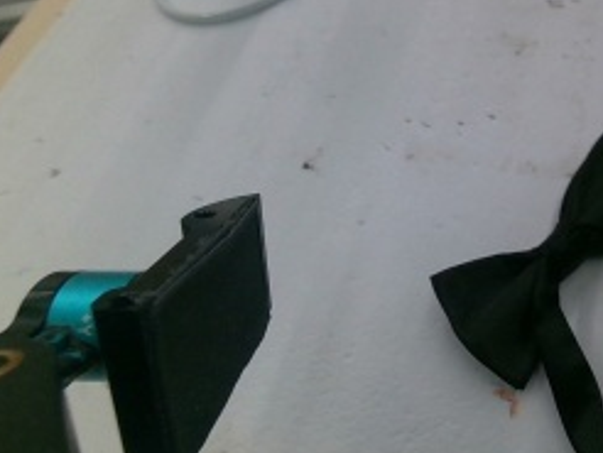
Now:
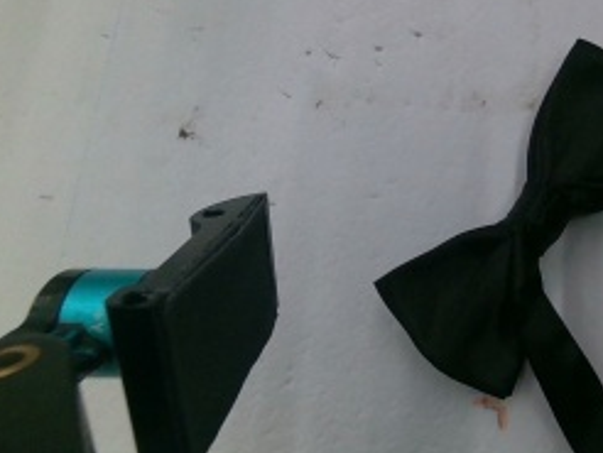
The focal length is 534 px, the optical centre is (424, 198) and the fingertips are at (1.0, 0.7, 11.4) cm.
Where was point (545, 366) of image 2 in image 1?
[553, 361]
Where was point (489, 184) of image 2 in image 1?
[529, 228]
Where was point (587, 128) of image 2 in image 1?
out of view
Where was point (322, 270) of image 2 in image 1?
[390, 275]
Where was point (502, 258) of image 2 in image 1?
[530, 274]
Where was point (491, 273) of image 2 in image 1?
[520, 286]
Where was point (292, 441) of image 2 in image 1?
[343, 403]
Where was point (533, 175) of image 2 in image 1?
[563, 218]
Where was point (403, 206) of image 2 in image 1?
[460, 235]
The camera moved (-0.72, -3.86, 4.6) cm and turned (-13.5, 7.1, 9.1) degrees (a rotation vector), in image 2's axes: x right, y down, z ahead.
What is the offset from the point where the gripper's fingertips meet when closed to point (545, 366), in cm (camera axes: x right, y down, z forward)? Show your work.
In image 1: (553, 361)
Lens distortion: small
Corrected for the turn = (553, 361) rotated by (13.5, -7.1, -9.1) degrees = (494, 213)
Shift in y = 213 − 366 = -153 px
Pixels from centre = 213 − 198 = 15 px
Depth = (focal length × move down − pixels from centre × move ahead) / shift = (534 × (-3.86) − 15 × 4.6) / (-153) = (-2061.24 − 69) / (-153) = -2130.24 / (-153) = 13.9 cm
Right of the camera = (x − centre x) × depth / focal length = (545 − 424) × 13.9 / 534 = 3.1 cm
Down from the camera = (y − centre y) × depth / focal length = (366 − 198) × 13.9 / 534 = 4.4 cm
From the fingertips = (right, down, depth) − fingertips = (3.1, 4.4, 13.9) − (1.0, 0.7, 11.4) = (2.1, 3.7, 2.5) cm
If I closed now, would that point be between the fingertips? no
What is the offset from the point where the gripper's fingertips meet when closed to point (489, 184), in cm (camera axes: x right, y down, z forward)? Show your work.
In image 1: (529, 228)
Lens distortion: small
Corrected for the turn = (529, 228) rotated by (13.5, -7.1, -9.1) degrees = (456, 90)
Shift in y = 90 − 184 = -94 px
Pixels from centre = 90 − 198 = -108 px
Depth = (focal length × move down − pixels from centre × move ahead) / shift = (534 × (-3.86) − (-108) × 4.6) / (-94) = (-2061.24 − (-496.8)) / (-94) = -1564.44 / (-94) = 16.6 cm
Right of the camera = (x − centre x) × depth / focal length = (489 − 424) × 16.6 / 534 = 2.0 cm
Down from the camera = (y − centre y) × depth / focal length = (184 − 198) × 16.6 / 534 = -0.4 cm
From the fingertips = (right, down, depth) − fingertips = (2.0, -0.4, 16.6) − (1.0, 0.7, 11.4) = (1.0, -1.1, 5.2) cm
If I closed now, would that point be between the fingertips? no
